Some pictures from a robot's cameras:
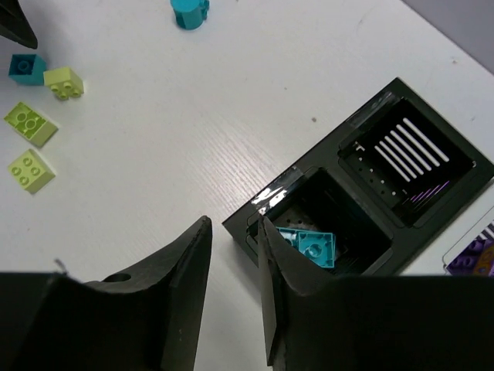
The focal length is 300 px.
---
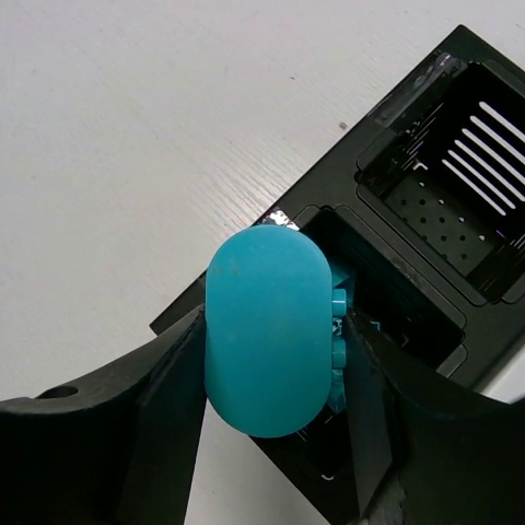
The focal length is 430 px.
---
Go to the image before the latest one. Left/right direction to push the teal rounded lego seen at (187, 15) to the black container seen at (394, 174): right.
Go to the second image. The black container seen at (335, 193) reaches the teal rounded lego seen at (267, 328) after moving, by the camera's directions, 2.5 cm left, 4.9 cm down and 4.9 cm back.
